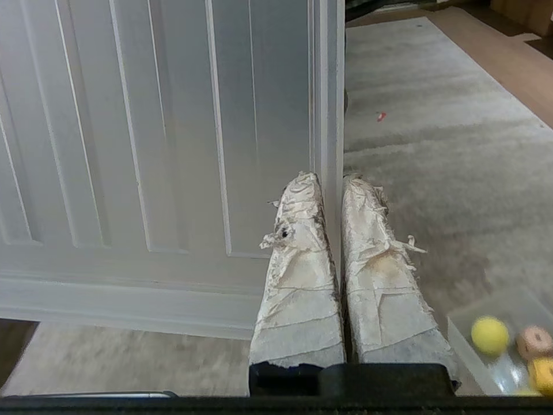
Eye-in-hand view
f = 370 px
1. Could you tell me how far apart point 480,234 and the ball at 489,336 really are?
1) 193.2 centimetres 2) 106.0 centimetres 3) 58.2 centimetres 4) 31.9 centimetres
4
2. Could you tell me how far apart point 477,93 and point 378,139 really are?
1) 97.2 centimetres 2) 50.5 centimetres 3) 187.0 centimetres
2
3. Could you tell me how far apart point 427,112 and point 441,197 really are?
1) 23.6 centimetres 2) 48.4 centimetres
2
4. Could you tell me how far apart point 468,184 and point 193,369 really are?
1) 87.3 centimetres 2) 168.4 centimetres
1
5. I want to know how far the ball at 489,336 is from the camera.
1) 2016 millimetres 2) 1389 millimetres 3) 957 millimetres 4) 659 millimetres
4
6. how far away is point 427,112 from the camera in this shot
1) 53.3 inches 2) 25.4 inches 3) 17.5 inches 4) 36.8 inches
1
